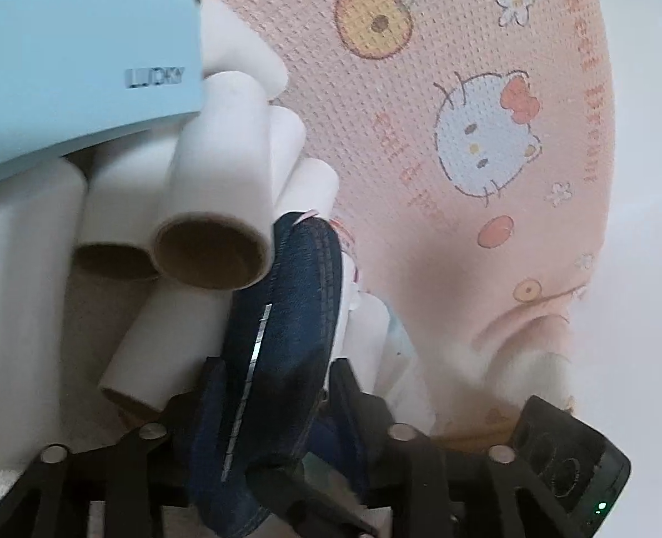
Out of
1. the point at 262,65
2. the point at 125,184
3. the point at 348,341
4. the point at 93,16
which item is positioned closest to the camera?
the point at 93,16

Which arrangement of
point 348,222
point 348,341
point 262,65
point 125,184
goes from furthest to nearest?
1. point 348,222
2. point 348,341
3. point 262,65
4. point 125,184

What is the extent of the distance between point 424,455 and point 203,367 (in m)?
0.07

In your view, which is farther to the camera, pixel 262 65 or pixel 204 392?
pixel 262 65

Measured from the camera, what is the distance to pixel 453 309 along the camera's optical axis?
1.843 feet

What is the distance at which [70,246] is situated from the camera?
0.09m

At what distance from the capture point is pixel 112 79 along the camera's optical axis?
0.07m

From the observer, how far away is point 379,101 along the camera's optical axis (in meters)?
0.27

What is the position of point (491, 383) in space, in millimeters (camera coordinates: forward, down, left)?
(580, 213, -315)

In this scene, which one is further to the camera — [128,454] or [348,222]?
[348,222]

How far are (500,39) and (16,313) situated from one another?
14.98 inches

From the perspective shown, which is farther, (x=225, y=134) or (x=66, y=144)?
(x=225, y=134)

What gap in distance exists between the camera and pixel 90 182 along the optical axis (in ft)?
0.35

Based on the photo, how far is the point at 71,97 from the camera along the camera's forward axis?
58mm

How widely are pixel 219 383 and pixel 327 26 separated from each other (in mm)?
244

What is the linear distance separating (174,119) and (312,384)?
0.368ft

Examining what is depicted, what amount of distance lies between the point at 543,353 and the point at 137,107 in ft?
2.25

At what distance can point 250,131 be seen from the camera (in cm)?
12.6

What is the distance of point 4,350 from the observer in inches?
2.28

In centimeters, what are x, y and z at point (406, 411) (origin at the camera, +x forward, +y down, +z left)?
(25.0, 11.1, -6.2)

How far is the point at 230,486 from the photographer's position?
114 mm

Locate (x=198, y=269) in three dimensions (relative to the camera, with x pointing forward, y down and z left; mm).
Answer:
(117, 0, 48)

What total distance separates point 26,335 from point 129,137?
0.284 feet
